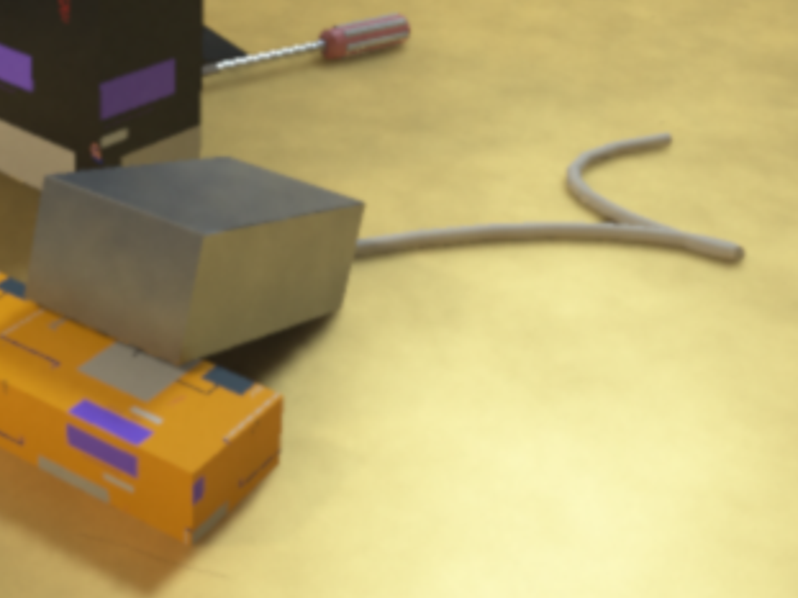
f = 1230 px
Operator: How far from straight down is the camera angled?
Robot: about 59°
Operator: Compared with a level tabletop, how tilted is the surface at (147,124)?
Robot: about 90°
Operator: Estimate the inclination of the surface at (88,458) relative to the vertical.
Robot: about 0°
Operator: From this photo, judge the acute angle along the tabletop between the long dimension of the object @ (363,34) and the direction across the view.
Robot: about 42°
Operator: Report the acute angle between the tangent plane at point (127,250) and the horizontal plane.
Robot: about 74°
